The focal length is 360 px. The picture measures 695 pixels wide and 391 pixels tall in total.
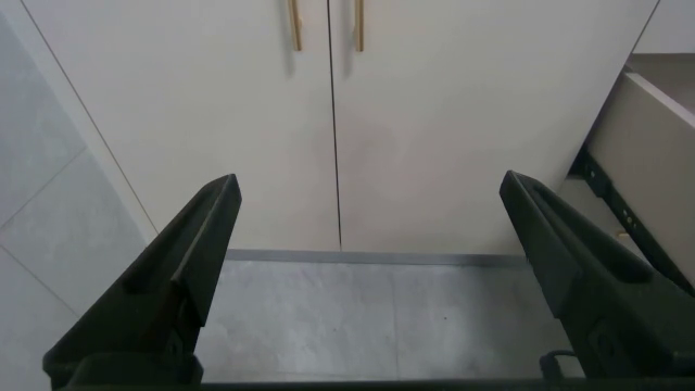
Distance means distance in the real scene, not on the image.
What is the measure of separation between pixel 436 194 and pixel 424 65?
0.255 metres

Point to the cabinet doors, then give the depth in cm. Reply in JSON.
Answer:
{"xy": [326, 120], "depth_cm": 56.6}

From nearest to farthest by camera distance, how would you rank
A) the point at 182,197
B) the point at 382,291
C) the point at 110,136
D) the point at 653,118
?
the point at 653,118 < the point at 110,136 < the point at 182,197 < the point at 382,291

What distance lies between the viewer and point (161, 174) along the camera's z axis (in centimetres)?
65.4

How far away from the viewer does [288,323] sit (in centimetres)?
78.1

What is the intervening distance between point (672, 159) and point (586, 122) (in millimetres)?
145

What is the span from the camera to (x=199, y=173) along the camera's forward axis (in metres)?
0.648

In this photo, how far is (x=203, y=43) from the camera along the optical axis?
48.9 cm

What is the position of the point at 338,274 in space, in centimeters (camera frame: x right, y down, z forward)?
(-2.2, 17.8, 87.1)

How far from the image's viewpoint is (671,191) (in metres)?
0.428

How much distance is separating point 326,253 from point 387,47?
0.523 meters

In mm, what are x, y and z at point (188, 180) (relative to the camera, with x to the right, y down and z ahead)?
(-303, -42, 661)

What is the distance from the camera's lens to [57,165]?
56.1 cm

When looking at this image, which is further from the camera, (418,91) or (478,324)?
(478,324)

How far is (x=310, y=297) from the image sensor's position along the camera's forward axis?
82.6cm

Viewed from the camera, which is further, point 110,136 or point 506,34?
point 110,136

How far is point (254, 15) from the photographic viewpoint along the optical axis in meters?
0.461

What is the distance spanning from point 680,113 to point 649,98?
0.161ft
